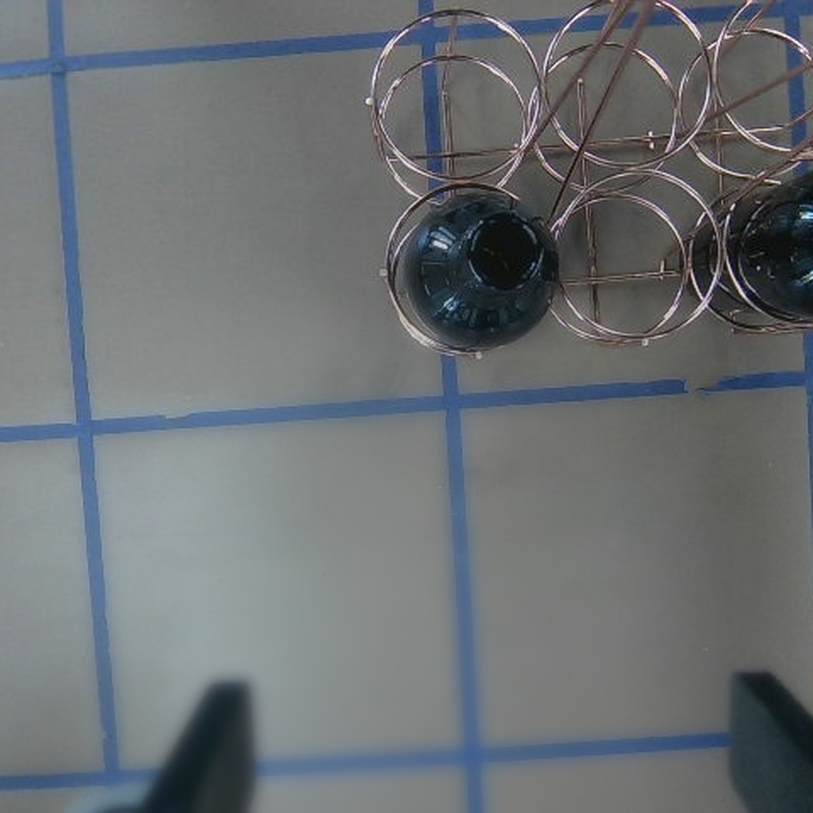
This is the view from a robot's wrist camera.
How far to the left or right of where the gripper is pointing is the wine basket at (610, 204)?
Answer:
It comes to 107 mm to the right.
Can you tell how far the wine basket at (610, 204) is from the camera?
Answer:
Maybe 515 mm.
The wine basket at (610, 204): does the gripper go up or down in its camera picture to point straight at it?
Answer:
Needs to go up.
